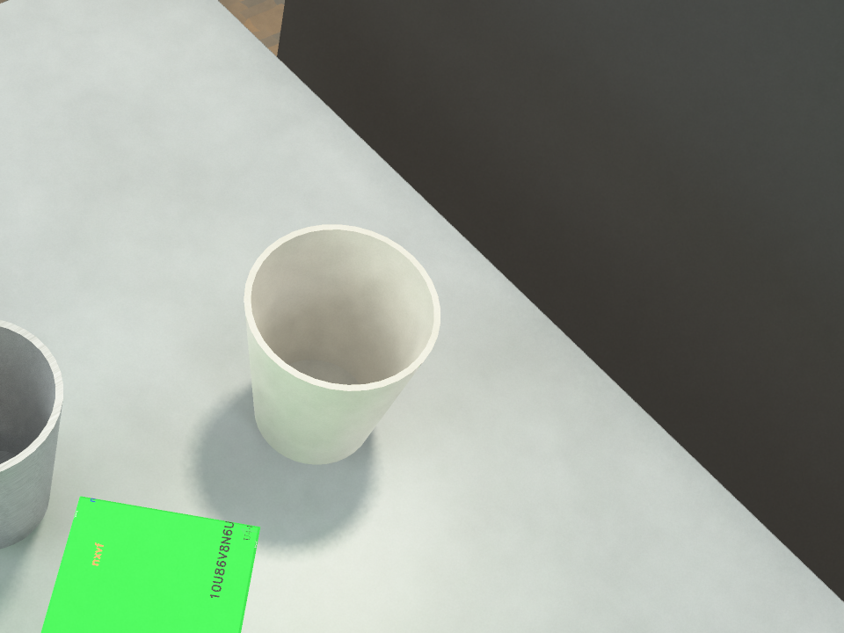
Prompt: What's the camera's distance to the point at [83, 578] in centimeters?
Response: 35.2 cm.

Prompt: As seen in the photo, which lies farther from the camera: the cup at [334, 334] or the point at [130, 581]?
Response: The cup at [334, 334].

Prompt: What is the depth value of the point at [143, 395] in centimeters?
Response: 57.6 cm.

